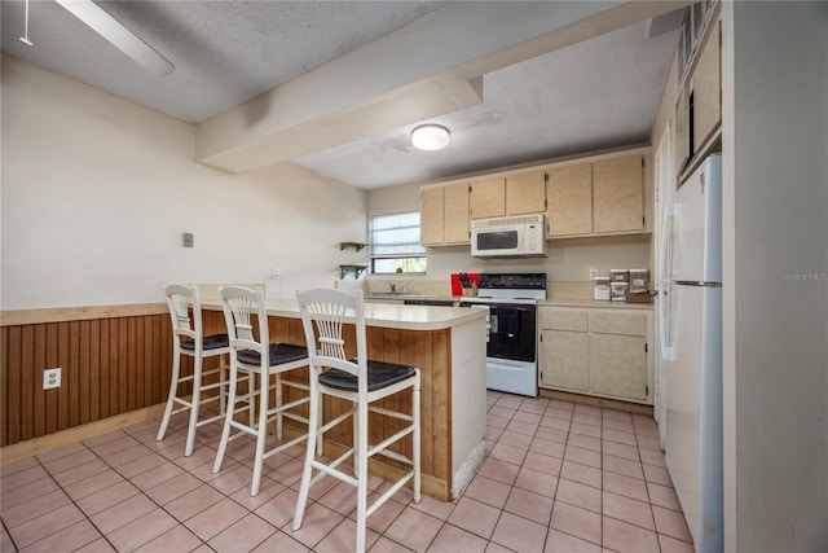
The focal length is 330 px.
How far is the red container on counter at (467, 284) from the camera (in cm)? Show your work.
Opposite edges: (450, 284), (479, 284)
Physical size ≈ 37.1 cm
Size in pixels = 479 - 450 = 29 px
Distance from the camera = focal length × physical size / size in pixels = 330 × 37.1 / 29 = 422.2 cm
